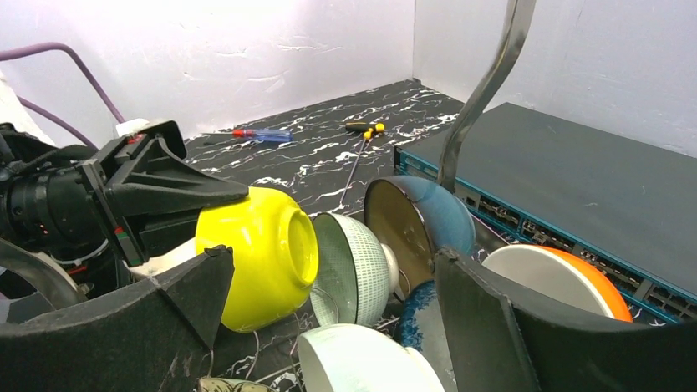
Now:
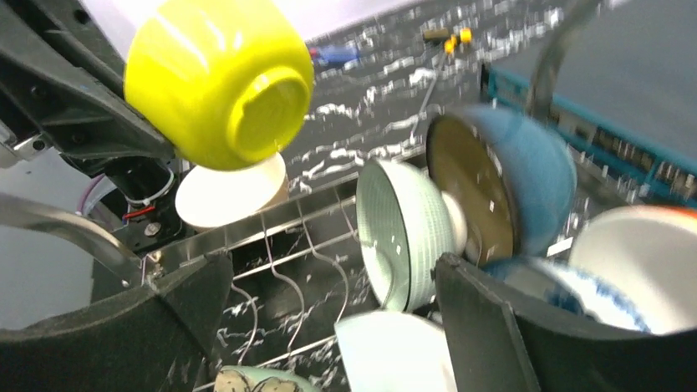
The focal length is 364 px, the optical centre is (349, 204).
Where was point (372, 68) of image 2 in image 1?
[303, 149]
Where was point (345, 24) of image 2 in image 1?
[279, 113]
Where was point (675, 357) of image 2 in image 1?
on the gripper
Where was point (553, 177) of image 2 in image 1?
[455, 223]
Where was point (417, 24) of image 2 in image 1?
[340, 118]
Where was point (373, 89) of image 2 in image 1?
[306, 166]
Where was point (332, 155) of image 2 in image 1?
hidden
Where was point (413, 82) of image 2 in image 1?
[339, 161]
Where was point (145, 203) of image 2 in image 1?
[77, 263]
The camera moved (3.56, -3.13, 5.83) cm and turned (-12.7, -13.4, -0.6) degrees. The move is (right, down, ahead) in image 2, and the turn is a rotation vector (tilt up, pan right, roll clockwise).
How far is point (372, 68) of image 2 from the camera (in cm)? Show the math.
Same point in image 1: (303, 149)
Lens distortion: small
Without the rotation = (303, 149) rotated by (12.7, 13.4, 0.6) degrees = (390, 62)
Parallax in x = 390 - 372 = 18 px
Pixels from centre = 390 - 349 = 41 px
Depth = (focal length * move right - pixels from centre * move ahead) / parallax = (364 * 3.56 - 41 * 5.83) / 18 = (1295.84 - 239.03) / 18 = 1056.81 / 18 = 58.7 cm
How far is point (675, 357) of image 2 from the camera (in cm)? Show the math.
Same point in image 1: it moves with the camera, so can't triangulate
Depth: about 4.4 cm
